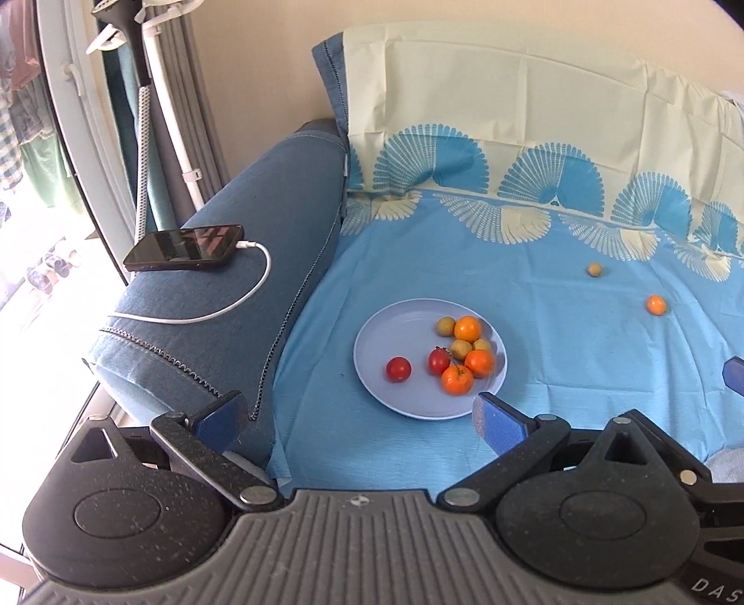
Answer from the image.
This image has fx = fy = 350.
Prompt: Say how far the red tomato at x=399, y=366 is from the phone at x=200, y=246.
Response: roughly 11.0 in

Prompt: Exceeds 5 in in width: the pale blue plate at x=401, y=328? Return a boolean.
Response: true

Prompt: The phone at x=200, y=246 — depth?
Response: It's roughly 14.7 in from the lens.

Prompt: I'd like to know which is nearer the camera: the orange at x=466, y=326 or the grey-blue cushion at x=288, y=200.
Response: Closer: the orange

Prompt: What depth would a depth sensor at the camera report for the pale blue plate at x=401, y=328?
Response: The depth is 18.9 in.

